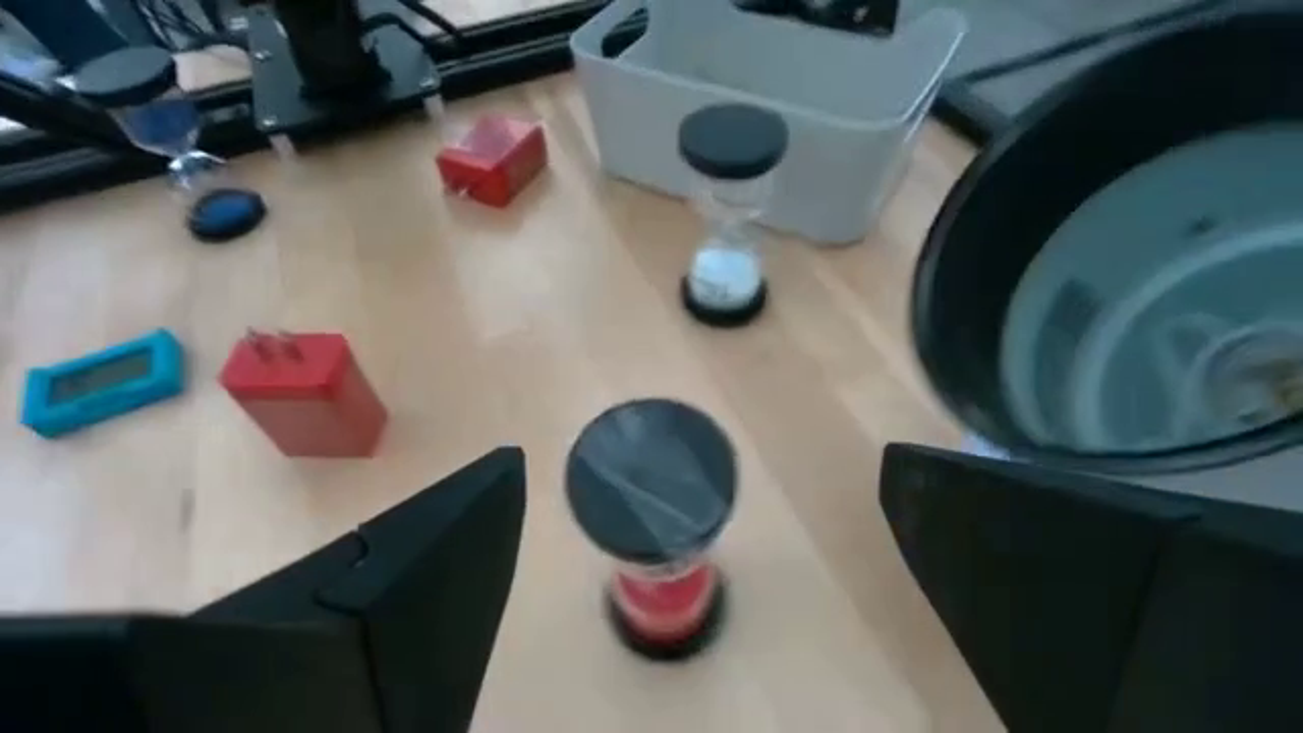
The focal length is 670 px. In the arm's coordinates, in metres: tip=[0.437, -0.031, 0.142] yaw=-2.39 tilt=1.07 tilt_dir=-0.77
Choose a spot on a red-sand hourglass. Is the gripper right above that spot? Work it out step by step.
Red-sand hourglass: pixel (652, 524)
Spot straight below the gripper: (716, 716)
Offset right in the picture ≈ -0.014 m
Offset up in the picture ≈ 0.021 m
Picture right, in the arm's axes = (cos(yaw), sin(yaw)) = (cos(-2.39), sin(-2.39)) = (-0.731, -0.683)
Picture up, in the arm's axes = (-sin(yaw), cos(yaw)) = (0.683, -0.731)
Move = offset right × picture right + offset up × picture up = -0.014 × (-0.731, -0.683) + 0.021 × (0.683, -0.731) = (0.025, -0.006) m
Goal = tip + move = (0.437, -0.031) + (0.025, -0.006) = (0.462, -0.037) m
Length of the move = √(0.025² + (-0.006)²) = 0.026 m
Lined up (within 0.02 m)? 0.026 ≥ 0.02, so no
